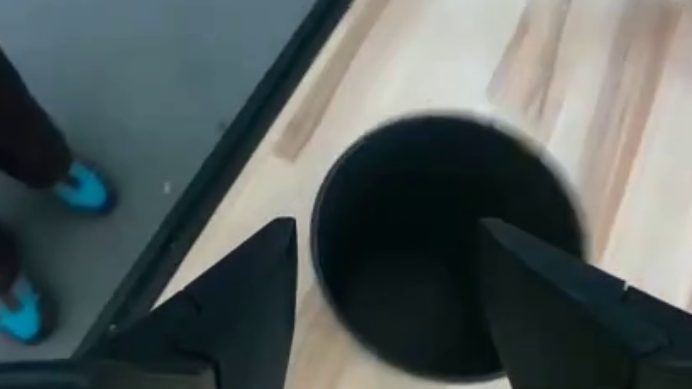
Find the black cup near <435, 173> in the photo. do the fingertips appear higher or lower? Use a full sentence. In the photo, the fingertips appear lower than the black cup near <435, 173>.
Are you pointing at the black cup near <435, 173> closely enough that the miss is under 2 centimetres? no
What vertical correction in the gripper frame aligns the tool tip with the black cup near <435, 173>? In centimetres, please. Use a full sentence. In the gripper frame, the vertical correction needed to align with the black cup near <435, 173> is 2.2 centimetres down.
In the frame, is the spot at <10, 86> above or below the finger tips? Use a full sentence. In the frame, the spot at <10, 86> is above the finger tips.
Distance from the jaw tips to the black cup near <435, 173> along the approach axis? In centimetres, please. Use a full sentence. The along-axis distance from the fingertips to the black cup near <435, 173> works out to 8.7 centimetres.
